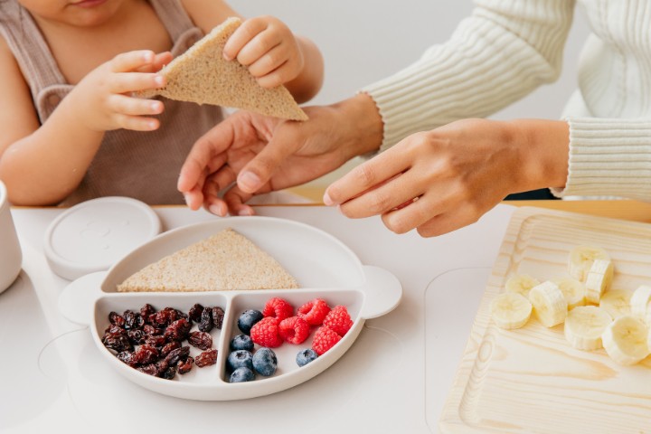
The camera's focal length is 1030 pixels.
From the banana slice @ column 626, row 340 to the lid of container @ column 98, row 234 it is 0.383 m.
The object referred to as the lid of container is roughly 0.086 m long.
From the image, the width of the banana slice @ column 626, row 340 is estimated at 0.029 m.
